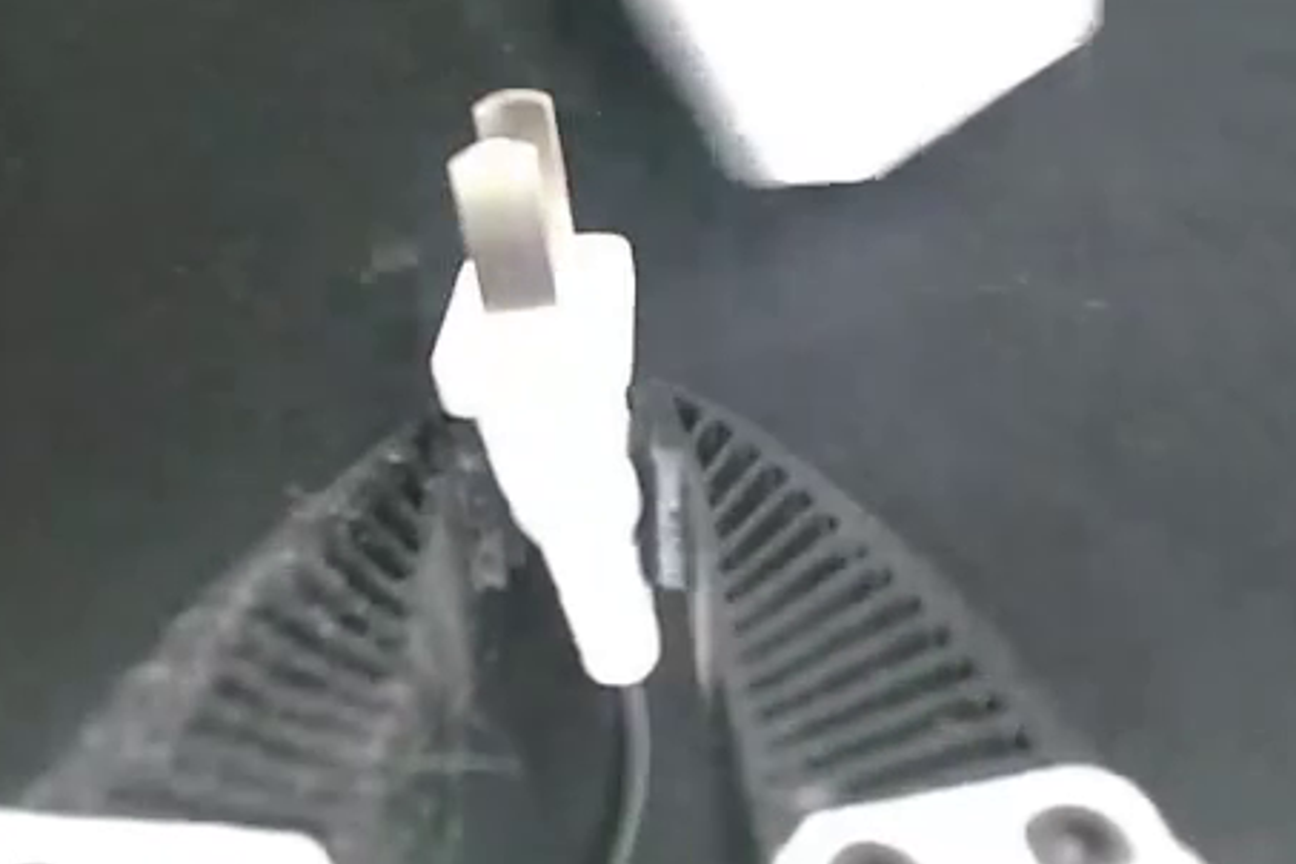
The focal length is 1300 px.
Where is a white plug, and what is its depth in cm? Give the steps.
Position in the image: (536, 341)
Endpoints: (440, 397), (629, 384)
Apparent span = sqrt((629 - 440)^2 + (397 - 384)^2) = 189 px
Physical span ≈ 1.6 cm
Distance = focal length * physical span / apparent span = 1300 * 1.6 / 189 = 11.0 cm
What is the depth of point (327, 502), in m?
0.11
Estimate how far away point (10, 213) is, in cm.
12.3
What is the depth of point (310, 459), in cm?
13.1
